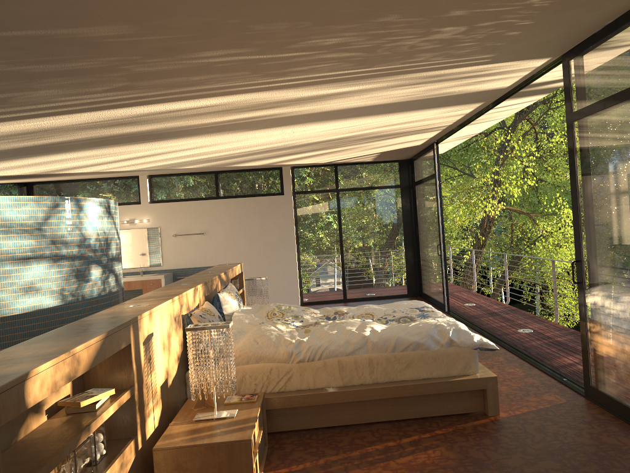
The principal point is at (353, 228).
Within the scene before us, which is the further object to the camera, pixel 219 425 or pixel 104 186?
pixel 104 186

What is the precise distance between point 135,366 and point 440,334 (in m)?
2.05

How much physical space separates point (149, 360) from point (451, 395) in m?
2.01

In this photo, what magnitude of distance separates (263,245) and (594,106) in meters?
6.84

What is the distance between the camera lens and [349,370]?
12.2 feet

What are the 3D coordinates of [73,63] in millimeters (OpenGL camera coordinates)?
(-1057, 622, -2058)

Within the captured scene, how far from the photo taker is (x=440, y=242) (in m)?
7.96

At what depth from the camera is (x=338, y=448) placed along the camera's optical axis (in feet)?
11.0

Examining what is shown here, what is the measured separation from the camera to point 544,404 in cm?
386

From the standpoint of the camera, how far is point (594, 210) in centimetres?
364

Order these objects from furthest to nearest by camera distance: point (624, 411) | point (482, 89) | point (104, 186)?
point (104, 186)
point (482, 89)
point (624, 411)

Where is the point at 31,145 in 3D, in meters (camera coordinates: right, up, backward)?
(-1.82, 0.47, -3.09)

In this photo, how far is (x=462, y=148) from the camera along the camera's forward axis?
683 inches

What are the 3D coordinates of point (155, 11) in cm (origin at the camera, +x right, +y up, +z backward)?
(-65, 71, -178)

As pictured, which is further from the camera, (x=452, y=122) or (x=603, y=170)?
(x=452, y=122)

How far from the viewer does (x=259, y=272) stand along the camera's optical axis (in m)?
9.52

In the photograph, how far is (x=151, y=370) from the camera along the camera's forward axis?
116 inches

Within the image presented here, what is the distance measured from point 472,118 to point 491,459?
408 cm

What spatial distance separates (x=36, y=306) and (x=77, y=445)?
228 cm

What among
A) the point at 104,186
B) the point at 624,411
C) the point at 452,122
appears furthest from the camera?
the point at 104,186

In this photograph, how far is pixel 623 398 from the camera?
3.46 metres

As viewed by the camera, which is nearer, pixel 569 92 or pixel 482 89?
pixel 569 92

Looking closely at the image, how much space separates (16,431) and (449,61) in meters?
2.88
